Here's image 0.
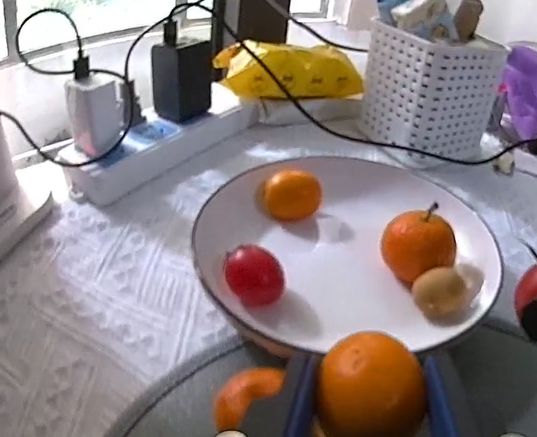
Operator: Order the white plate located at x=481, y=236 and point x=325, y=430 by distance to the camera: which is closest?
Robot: point x=325, y=430
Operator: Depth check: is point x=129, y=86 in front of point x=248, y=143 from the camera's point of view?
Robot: yes
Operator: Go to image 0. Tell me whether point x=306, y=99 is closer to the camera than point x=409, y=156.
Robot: no
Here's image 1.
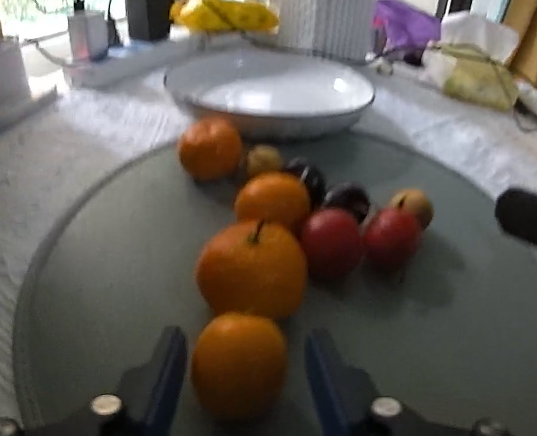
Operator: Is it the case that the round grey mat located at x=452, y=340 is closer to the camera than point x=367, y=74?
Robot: yes
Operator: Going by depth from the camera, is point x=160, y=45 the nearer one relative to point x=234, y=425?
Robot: no
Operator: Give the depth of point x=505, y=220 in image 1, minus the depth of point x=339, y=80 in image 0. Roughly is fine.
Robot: -290 mm
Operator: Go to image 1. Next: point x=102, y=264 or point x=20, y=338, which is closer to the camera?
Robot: point x=20, y=338
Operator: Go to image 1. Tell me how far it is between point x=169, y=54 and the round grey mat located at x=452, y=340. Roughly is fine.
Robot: 420 mm
